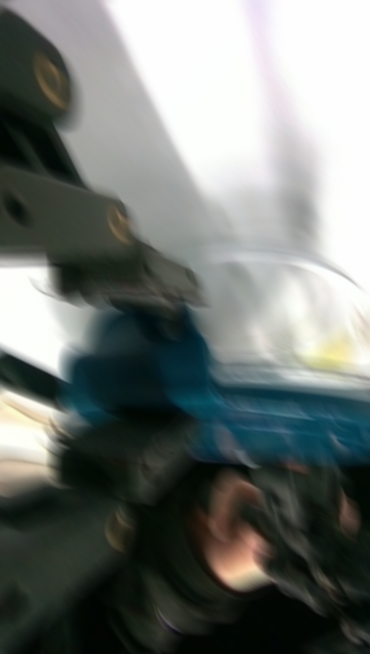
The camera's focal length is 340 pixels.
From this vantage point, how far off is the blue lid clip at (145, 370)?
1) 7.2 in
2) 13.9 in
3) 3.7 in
3)

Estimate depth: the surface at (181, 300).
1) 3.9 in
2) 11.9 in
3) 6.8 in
1)

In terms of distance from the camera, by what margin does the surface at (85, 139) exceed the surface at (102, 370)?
0.8 in

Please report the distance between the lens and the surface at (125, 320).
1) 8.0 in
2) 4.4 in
2)

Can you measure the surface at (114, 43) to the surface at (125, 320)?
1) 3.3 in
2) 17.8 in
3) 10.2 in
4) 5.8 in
1)

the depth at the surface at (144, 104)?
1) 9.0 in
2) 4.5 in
2)

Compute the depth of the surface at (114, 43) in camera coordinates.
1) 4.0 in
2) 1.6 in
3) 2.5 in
1)

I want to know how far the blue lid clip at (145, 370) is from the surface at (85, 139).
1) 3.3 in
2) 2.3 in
1)

